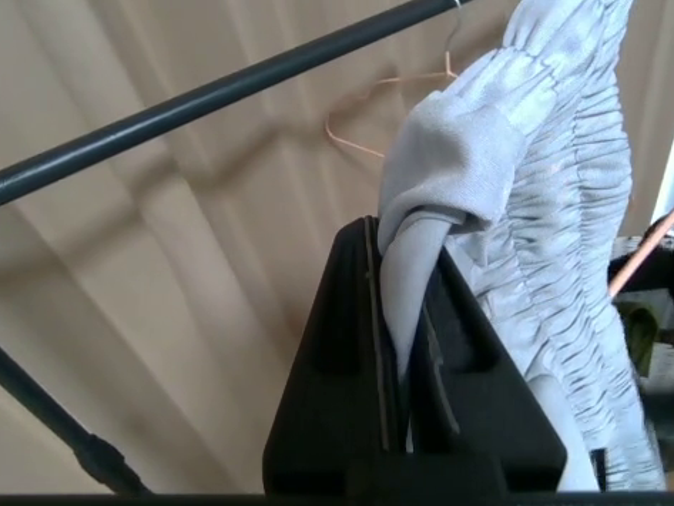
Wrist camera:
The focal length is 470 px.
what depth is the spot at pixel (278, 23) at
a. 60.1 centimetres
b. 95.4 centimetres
a.
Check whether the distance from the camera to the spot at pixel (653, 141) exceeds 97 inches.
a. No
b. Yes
a.
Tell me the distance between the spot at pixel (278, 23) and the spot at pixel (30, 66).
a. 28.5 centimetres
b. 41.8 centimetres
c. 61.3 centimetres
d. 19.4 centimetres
a.
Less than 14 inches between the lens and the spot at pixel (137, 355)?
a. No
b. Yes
a.
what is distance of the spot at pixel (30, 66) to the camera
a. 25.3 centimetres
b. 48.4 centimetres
b.
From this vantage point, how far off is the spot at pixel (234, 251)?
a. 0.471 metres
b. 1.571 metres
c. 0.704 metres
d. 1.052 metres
c.
